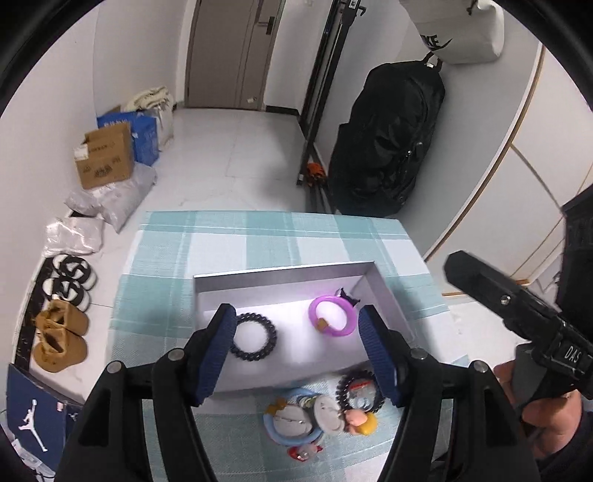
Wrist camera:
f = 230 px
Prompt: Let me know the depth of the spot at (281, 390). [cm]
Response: 18.3 centimeters.

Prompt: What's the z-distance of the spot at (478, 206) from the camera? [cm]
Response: 37.2 centimeters.

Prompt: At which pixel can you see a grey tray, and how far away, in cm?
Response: (282, 276), 21.0 centimeters

